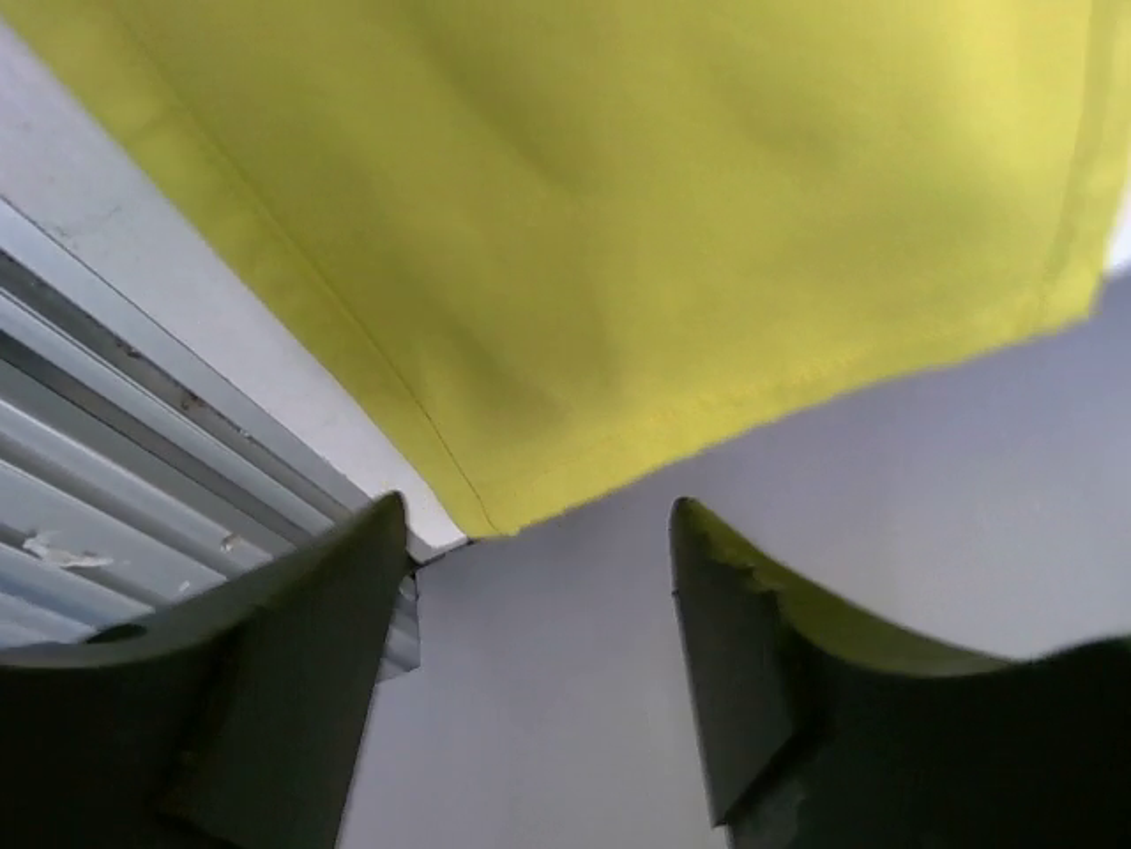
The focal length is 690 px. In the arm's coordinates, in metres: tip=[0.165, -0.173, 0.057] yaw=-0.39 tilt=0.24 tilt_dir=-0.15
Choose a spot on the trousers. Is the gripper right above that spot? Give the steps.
Trousers: pixel (619, 232)
Spot straight below the gripper: (507, 391)
Error right in the picture ≈ 0.026 m
Error up in the picture ≈ 0.042 m
Picture right, in the arm's axes = (cos(yaw), sin(yaw)) = (cos(-0.39), sin(-0.39)) = (0.925, -0.380)
Picture up, in the arm's axes = (-sin(yaw), cos(yaw)) = (0.380, 0.925)
Move = error right * picture right + error up * picture up = 0.026 * (0.925, -0.380) + 0.042 * (0.380, 0.925) = (0.040, 0.029) m
Goal = tip + move = (0.165, -0.173) + (0.040, 0.029) = (0.205, -0.144) m
Length of the move = sqrt(0.040^2 + 0.029^2) = 0.049 m
Lined up (within 0.02 m)? 0.049 >= 0.02, so no
